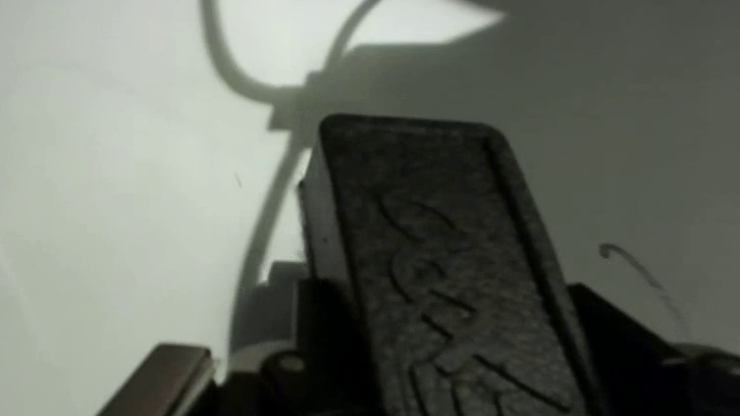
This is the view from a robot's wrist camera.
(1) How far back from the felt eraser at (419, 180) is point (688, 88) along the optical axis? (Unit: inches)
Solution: 4.4 inches
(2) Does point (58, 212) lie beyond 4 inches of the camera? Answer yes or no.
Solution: yes
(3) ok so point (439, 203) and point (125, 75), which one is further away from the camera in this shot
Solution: point (125, 75)
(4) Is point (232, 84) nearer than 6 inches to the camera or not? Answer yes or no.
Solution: no
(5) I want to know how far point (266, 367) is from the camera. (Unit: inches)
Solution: 4.7 inches
